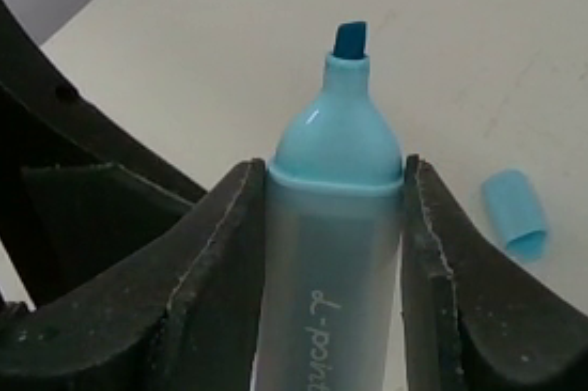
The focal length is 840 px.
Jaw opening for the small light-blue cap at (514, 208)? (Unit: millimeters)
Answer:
~26 millimeters
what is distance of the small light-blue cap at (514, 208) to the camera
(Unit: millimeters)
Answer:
~414 millimeters
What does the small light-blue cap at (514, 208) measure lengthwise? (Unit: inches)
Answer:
~1.8 inches
